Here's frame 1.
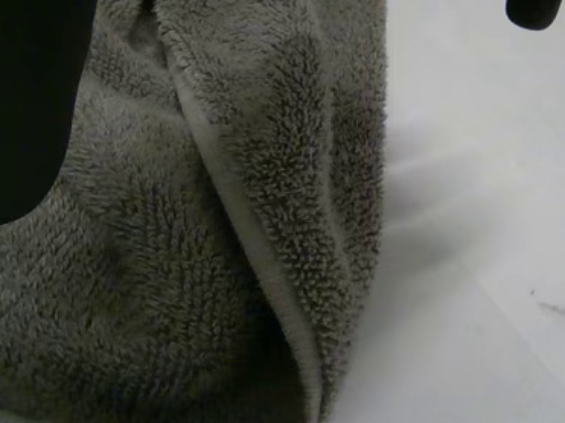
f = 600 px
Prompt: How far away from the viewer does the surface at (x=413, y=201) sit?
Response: 0.238 meters

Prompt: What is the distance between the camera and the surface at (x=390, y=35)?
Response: 0.315 meters

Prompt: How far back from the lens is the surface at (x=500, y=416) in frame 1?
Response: 0.189 meters

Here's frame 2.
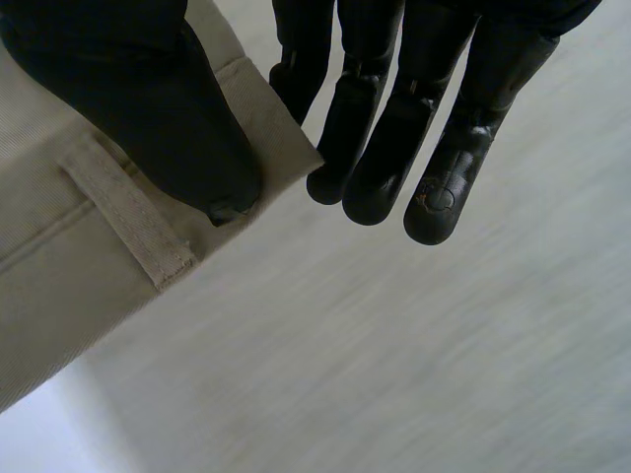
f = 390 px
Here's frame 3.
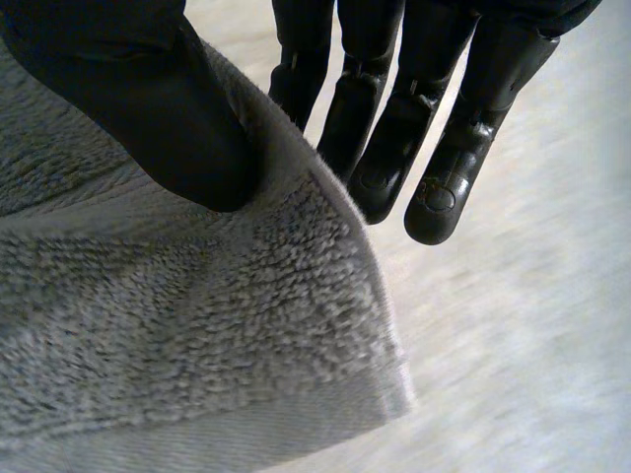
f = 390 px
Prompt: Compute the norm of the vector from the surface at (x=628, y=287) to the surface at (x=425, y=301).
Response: 0.551 meters

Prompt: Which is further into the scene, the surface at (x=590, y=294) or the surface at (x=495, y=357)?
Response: The surface at (x=590, y=294)

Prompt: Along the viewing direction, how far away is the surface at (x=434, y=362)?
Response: 0.628 meters

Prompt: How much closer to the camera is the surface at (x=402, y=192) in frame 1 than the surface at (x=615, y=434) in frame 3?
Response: 0.525 meters

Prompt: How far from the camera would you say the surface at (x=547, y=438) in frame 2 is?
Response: 0.522 meters

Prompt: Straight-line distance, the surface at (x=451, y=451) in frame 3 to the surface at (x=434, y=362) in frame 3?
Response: 0.144 meters

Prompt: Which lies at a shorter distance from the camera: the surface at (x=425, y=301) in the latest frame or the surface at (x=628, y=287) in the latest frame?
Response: The surface at (x=425, y=301) in the latest frame

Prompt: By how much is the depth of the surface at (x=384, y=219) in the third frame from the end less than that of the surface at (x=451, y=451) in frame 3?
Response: 0.392 meters

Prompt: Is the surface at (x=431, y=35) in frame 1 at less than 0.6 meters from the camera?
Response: Yes

